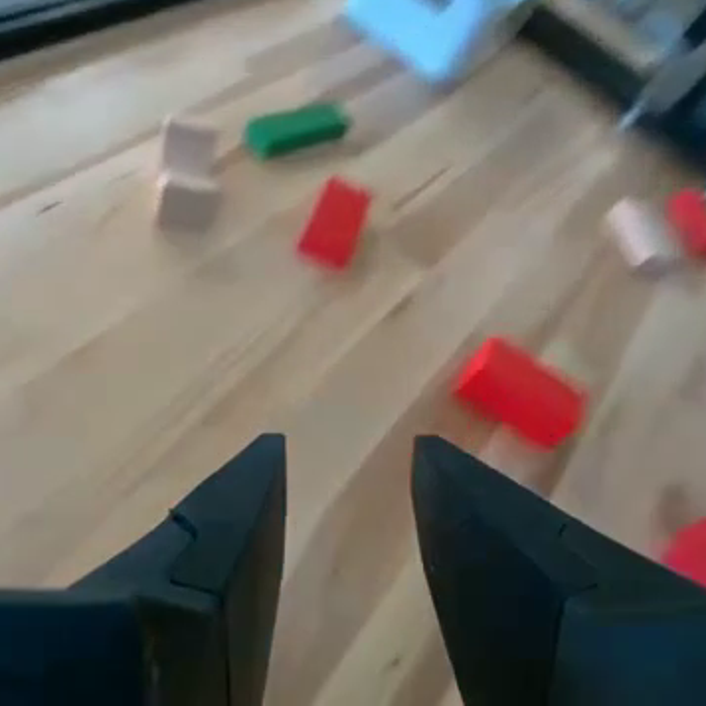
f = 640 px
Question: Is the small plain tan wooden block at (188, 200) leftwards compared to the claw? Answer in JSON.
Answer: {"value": true}

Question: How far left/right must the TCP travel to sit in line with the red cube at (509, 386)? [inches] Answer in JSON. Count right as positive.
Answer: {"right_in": 3.9}

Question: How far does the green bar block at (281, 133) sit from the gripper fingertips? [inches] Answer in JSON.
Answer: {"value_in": 13.7}

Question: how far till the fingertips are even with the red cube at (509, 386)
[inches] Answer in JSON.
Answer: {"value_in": 8.6}

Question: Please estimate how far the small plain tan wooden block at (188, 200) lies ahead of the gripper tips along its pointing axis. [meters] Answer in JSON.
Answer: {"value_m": 0.259}

